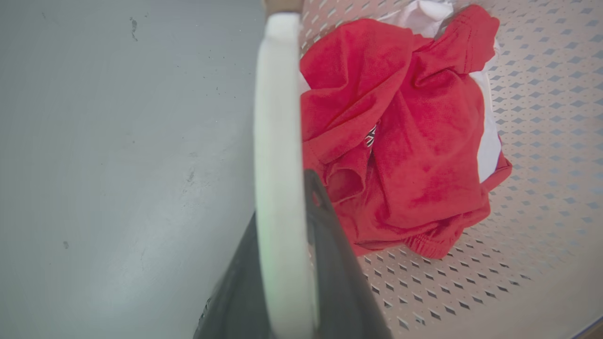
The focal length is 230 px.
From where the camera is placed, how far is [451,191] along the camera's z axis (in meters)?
0.18

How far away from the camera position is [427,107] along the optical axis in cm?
18.0

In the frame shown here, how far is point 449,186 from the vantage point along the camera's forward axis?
0.18m

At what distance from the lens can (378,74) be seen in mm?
175

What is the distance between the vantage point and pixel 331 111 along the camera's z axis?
0.19 m

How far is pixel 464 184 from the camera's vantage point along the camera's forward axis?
0.18 meters
